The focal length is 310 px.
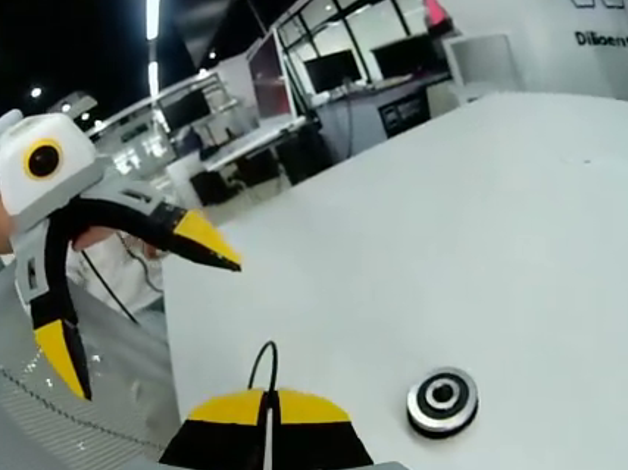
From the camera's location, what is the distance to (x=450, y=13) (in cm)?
178.7

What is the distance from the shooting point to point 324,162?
238.0cm

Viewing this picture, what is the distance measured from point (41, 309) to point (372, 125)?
2058 millimetres

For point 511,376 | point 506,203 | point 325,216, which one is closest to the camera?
point 511,376

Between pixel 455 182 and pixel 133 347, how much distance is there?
460 mm

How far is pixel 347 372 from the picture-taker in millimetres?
208

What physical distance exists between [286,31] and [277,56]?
14.218ft

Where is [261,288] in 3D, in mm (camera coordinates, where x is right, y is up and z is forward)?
(-59, -60, 342)

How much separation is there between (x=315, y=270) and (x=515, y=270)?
0.21m

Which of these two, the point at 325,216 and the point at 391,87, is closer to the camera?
the point at 325,216

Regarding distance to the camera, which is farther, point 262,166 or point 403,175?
point 262,166

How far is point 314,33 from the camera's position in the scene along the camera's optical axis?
3.75m

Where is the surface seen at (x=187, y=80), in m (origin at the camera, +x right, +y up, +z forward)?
(-1.955, 2.528, 4.272)

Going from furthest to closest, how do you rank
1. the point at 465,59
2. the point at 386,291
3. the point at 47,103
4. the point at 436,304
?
the point at 47,103 > the point at 465,59 > the point at 386,291 > the point at 436,304

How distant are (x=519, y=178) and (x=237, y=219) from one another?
492mm

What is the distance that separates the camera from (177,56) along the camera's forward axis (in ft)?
11.95

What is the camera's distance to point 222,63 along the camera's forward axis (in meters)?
4.16

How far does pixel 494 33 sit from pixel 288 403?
6.043 feet

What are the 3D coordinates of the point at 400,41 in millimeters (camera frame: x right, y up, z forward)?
(966, 1957, 2675)

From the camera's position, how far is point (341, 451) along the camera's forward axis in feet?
0.21

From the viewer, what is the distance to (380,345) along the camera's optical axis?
0.22 meters

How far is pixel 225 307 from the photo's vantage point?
0.33 metres

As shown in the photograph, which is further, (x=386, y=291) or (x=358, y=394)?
(x=386, y=291)
